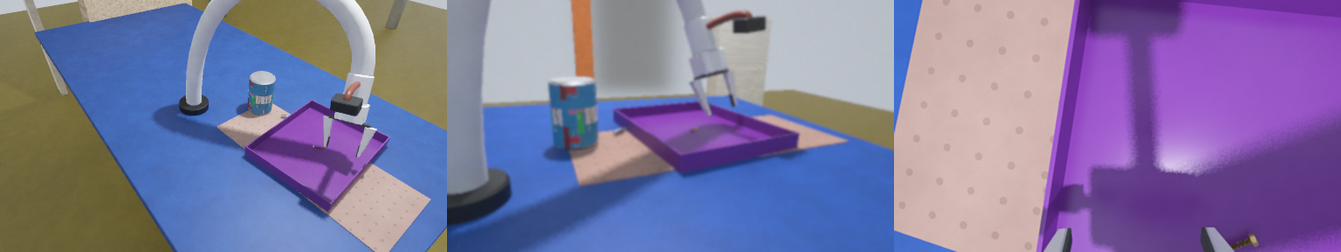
1. So is the bolt located at [1245, 242] further from the camera than 40 centimetres, would you say? (Y/N)
N
2. Does the camera see point [910, 180] from a shorter distance than point [1152, 53]? (Y/N)
N
3. Depth reading at point [895, 5], in centimeters? No need to be exact. Write numbers in words.
twenty-two centimetres
4. Which sits further from the lens, point [949, 204] or point [1328, 116]?
point [949, 204]
5. What is the distance between the camera and point [1217, 223], in centimeters? No need to be exact. Write numbers in words.
eighteen centimetres
